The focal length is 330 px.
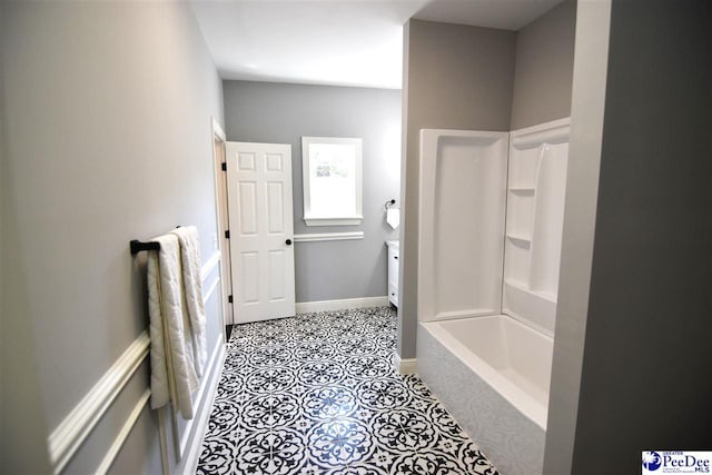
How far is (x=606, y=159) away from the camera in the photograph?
1.01 m

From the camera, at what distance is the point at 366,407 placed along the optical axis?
2.25 metres

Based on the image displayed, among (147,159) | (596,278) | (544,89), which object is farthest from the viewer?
(544,89)

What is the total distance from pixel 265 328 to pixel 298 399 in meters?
1.34

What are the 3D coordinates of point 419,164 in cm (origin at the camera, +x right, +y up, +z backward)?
(47, 54, -242)

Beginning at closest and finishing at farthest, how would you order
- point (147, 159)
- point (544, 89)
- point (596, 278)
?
point (596, 278) → point (147, 159) → point (544, 89)

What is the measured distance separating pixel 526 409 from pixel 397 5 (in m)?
2.41

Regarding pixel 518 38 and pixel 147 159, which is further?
pixel 518 38

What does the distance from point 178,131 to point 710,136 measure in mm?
2255

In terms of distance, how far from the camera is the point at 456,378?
6.86 ft

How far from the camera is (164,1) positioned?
1.55 m

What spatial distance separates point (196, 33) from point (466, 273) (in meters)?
2.62

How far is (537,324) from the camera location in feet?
7.80

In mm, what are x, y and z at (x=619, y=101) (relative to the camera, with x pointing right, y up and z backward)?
(801, 413, -1004)

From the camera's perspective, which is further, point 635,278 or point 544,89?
point 544,89

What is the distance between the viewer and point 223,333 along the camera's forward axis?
3.01 metres

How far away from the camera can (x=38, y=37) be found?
0.71m

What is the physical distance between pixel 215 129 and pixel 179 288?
2.02 m

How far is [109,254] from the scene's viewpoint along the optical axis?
3.26 feet

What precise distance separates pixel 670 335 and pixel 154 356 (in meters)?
1.87

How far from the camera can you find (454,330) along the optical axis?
2.54m

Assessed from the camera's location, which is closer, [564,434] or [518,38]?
[564,434]

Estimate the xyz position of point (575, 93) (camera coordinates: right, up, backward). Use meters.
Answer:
(0.72, 0.47, -1.07)
